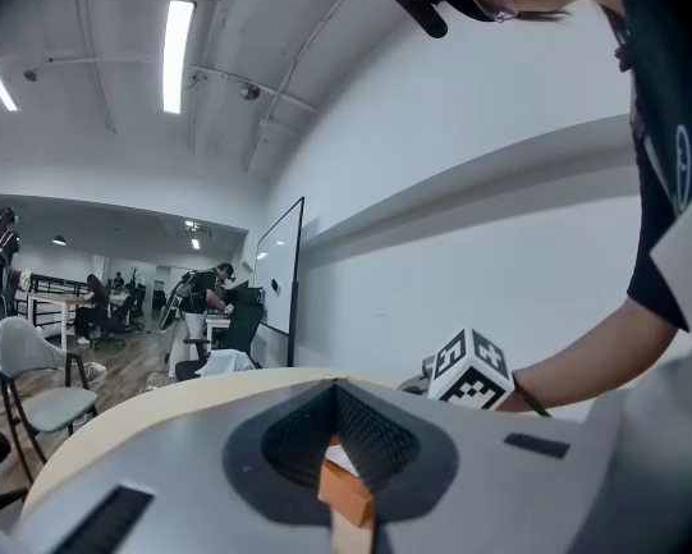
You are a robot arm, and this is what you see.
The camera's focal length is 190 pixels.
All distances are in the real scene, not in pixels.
As the crow flies, the point at [459, 220] to the point at [248, 245] is 9.7ft.
As the crow flies, the point at [178, 238] to the point at [274, 278] is 16.3ft.
As the crow flies, the point at [369, 348] to the point at [392, 265] is 1.5ft.
Seen from the camera, the point at [178, 238] lies at a depth of 13.7ft.
Between the point at [369, 348] and the point at [459, 220], the lens is nearest to the point at [459, 220].
The depth at the point at [288, 200] is 6.4ft.
The camera sees the point at [392, 265] at a depth of 3.1ft.
